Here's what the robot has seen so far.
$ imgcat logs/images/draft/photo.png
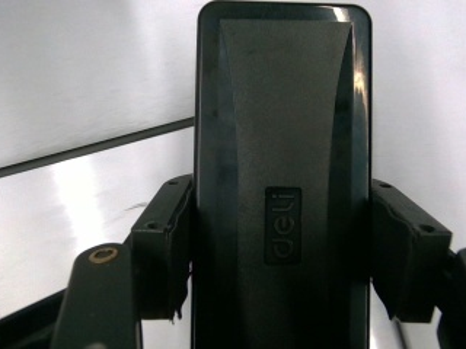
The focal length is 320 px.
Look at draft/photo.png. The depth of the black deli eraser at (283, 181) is 3.1 in.
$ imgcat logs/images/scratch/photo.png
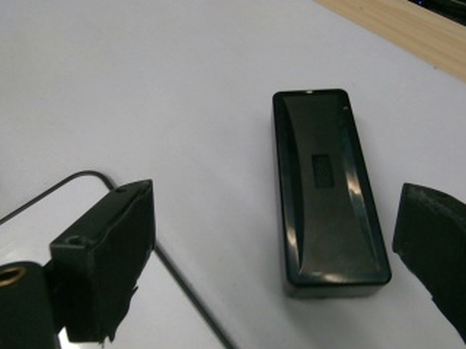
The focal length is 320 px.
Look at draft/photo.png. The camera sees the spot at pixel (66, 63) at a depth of 4.6 in.
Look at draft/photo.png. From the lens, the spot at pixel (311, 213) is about 3.0 in away.
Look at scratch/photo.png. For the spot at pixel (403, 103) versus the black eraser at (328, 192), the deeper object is the spot at pixel (403, 103).
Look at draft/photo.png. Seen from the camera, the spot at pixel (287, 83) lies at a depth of 3.1 in.
